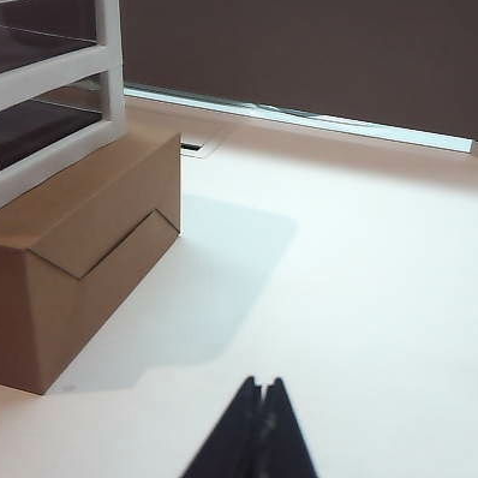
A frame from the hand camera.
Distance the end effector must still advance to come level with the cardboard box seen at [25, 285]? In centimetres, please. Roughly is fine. 13
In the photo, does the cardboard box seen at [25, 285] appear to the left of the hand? yes
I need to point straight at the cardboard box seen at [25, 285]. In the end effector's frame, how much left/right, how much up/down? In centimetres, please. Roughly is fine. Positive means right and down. [-13, 9]
